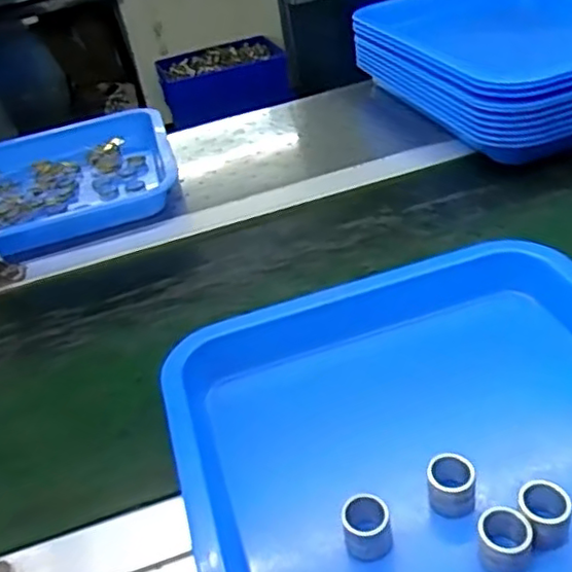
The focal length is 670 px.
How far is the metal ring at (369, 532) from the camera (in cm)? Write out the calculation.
Endpoints: (365, 493), (365, 562)
Actual size ~ 3.7 cm
Size in pixels = 562 - 493 = 69 px
Distance from the camera = focal length * actual size / size in pixels = 670 * 3.7 / 69 = 35.9 cm
